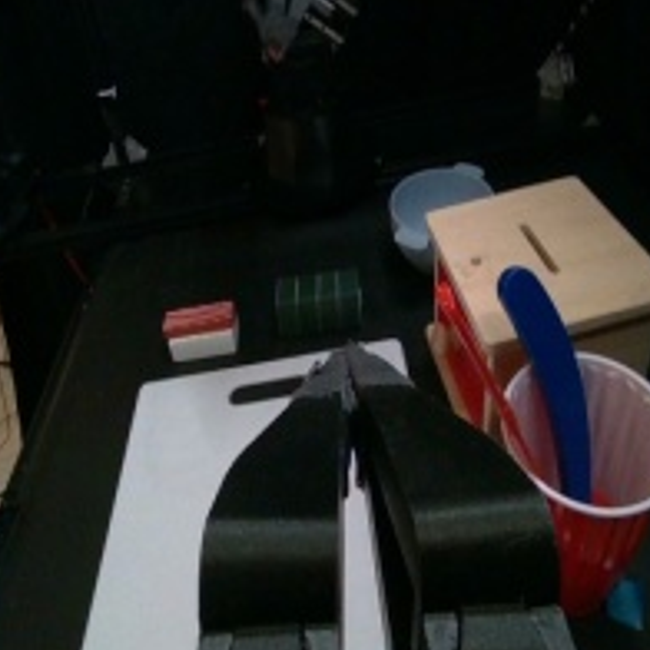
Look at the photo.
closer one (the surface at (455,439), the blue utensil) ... The surface at (455,439).
